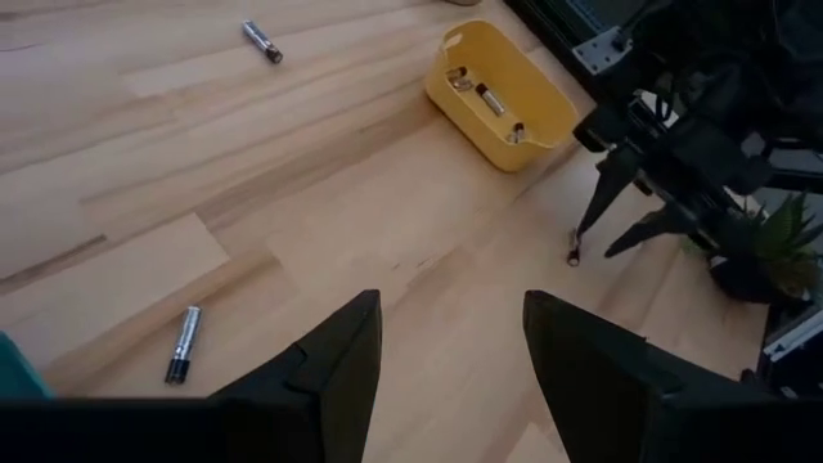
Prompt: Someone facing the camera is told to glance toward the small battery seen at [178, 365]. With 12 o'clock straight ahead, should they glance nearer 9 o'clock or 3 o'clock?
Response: 3 o'clock.

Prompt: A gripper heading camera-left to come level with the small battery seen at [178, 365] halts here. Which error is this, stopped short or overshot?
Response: Stopped short.

